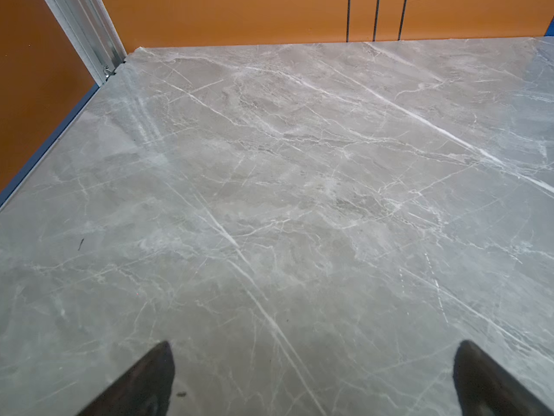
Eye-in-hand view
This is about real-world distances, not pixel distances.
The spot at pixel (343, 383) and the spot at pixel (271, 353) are 3.9cm apart.
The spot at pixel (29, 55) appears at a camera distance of 34.4cm.
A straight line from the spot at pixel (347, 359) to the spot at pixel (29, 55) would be 42.0cm long.
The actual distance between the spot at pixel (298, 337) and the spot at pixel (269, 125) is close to 18.1cm.
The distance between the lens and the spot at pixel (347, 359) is 14.9cm.
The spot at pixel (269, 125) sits 27.4cm from the camera.
